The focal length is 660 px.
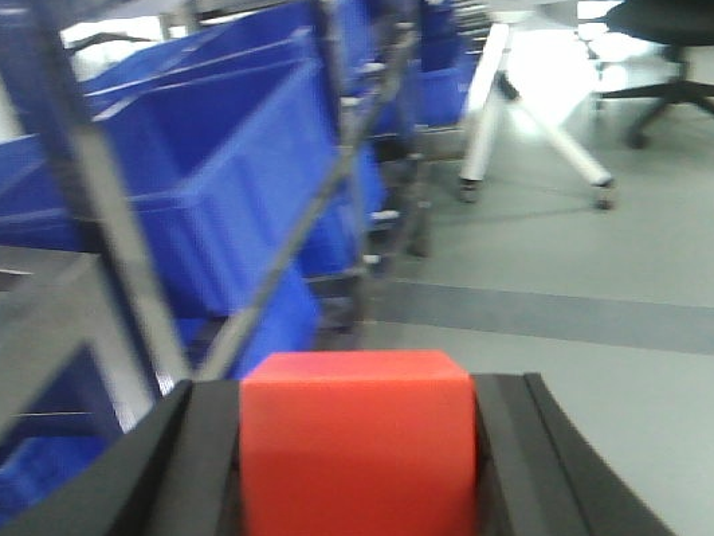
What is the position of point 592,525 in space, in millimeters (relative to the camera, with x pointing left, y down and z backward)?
(-27, 29, -76)

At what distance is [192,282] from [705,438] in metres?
1.148

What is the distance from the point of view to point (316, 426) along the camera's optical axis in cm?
9.3

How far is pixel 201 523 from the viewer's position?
8.1cm

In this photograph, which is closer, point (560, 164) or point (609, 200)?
point (609, 200)

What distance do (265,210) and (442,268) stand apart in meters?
1.231

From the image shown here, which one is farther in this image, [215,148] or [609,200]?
[609,200]

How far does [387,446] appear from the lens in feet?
0.306

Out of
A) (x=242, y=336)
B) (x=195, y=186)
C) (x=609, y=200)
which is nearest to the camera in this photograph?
(x=195, y=186)

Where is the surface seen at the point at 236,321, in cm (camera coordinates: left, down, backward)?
(14.2, 6.4, -78.5)

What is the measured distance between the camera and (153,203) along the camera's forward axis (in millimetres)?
698

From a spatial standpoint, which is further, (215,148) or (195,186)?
(215,148)

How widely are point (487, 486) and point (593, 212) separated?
2241 mm

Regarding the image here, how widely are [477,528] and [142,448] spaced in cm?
4.8

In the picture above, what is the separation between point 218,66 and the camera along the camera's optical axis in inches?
48.92

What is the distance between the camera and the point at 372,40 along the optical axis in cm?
172.3

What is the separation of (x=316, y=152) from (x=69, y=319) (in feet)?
1.907

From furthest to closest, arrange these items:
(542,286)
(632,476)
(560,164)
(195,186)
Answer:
(560,164) → (542,286) → (632,476) → (195,186)

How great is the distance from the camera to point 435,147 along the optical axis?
2039 millimetres

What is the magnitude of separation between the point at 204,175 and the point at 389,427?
2.141 ft

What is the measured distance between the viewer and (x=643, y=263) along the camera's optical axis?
75.34 inches

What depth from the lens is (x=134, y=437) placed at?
0.094 meters

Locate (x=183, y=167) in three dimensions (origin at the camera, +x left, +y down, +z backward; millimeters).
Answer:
(316, -183, -1202)
